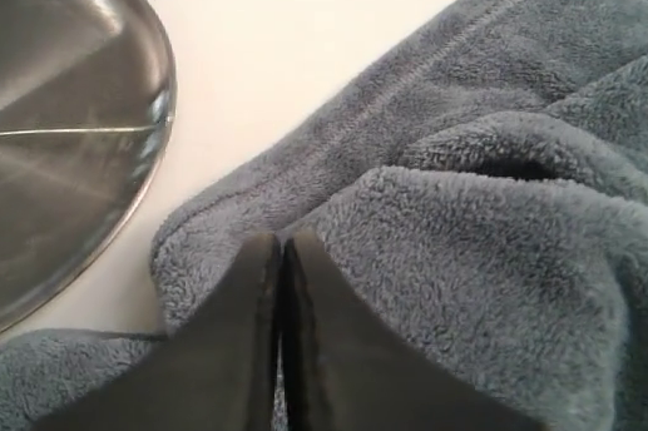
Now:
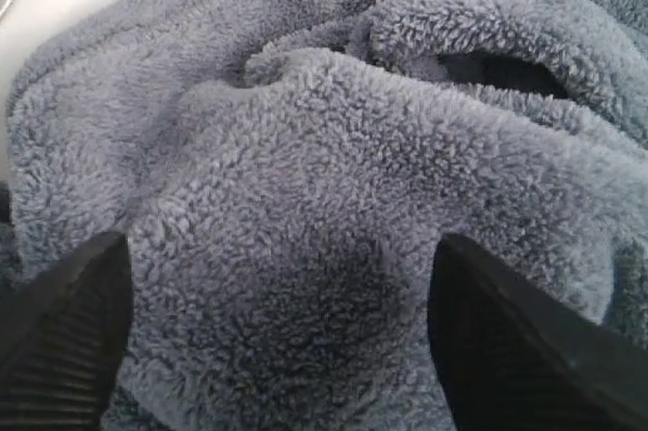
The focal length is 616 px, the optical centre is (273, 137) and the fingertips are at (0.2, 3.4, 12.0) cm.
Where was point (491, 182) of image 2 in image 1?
[506, 222]
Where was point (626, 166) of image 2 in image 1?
[597, 197]
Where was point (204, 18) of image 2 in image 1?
[284, 185]
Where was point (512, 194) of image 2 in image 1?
[522, 228]
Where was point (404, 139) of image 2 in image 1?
[439, 206]
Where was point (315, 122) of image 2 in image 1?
[375, 206]
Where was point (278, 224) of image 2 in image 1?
[362, 279]
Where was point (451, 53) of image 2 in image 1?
[469, 167]
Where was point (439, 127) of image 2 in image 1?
[462, 193]
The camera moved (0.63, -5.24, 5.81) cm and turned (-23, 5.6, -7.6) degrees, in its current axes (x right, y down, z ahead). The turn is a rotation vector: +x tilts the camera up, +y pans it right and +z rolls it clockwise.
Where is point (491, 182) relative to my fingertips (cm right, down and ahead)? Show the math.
Match in image 1: (506, 222)
Lens distortion: small
Without the rotation = (506, 222) rotated by (23, -5.6, 7.6) degrees = (446, -2)
Parallax in y = -2 - 182 = -184 px
Pixels from centre = -2 - 137 = -139 px
Depth = (focal length × move down - pixels from centre × move ahead) / parallax = (616 × (-5.24) - (-139) × 5.81) / (-184) = (-3227.84 - (-807.59)) / (-184) = -2420.25 / (-184) = 13.2 cm
Right of the camera = (x - centre x) × depth / focal length = (491 - 273) × 13.2 / 616 = 4.7 cm
Down from the camera = (y - centre y) × depth / focal length = (182 - 137) × 13.2 / 616 = 1.0 cm
From the fingertips = (right, down, depth) - fingertips = (4.7, 1.0, 13.2) - (0.2, 3.4, 12.0) = (4.5, -2.4, 1.2) cm
Between the fingers? no
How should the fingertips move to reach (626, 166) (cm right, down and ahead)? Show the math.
Match in image 1: (597, 197)
Lens distortion: small
Without the rotation = (597, 197) rotated by (23, -5.6, 7.6) degrees = (537, -14)
Parallax in y = -14 - 166 = -180 px
Pixels from centre = -14 - 137 = -151 px
Depth = (focal length × move down - pixels from centre × move ahead) / parallax = (616 × (-5.24) - (-151) × 5.81) / (-180) = (-3227.84 - (-877.31)) / (-180) = -2350.53 / (-180) = 13.1 cm
Right of the camera = (x - centre x) × depth / focal length = (626 - 273) × 13.1 / 616 = 7.5 cm
Down from the camera = (y - centre y) × depth / focal length = (166 - 137) × 13.1 / 616 = 0.6 cm
From the fingertips = (right, down, depth) - fingertips = (7.5, 0.6, 13.1) - (0.2, 3.4, 12.0) = (7.3, -2.8, 1.1) cm
Between the fingers? no
